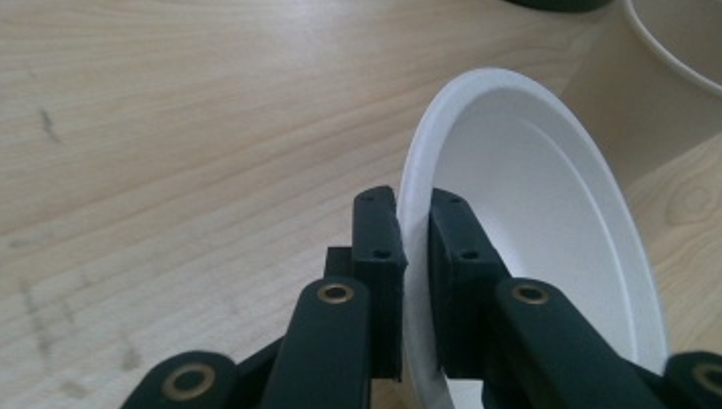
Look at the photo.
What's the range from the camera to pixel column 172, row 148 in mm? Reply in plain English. Around 185 mm.
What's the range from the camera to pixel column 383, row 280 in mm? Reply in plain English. Around 78 mm.
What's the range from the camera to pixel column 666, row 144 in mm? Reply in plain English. Around 182 mm.
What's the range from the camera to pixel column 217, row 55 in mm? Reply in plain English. Around 217 mm.
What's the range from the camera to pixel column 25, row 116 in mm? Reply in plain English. Around 177 mm.
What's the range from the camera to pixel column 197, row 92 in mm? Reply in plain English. Around 202 mm.
